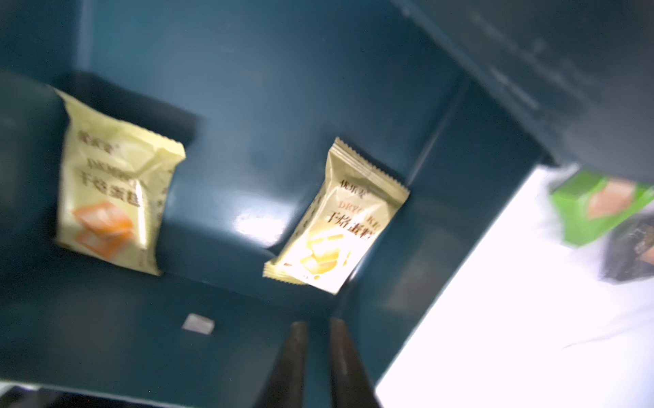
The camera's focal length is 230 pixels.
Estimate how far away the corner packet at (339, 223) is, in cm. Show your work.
Real size ≈ 8.2 cm
Opposite edges: (306, 285), (373, 164)
Size in pixels = sqrt((373 - 306)^2 + (285 - 164)^2) = 138 px
Depth = focal length * real size / size in pixels = 230 * 8.2 / 138 = 13.7 cm
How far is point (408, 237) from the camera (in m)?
0.13
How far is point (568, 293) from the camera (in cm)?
19.7
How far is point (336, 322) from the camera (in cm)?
9.1
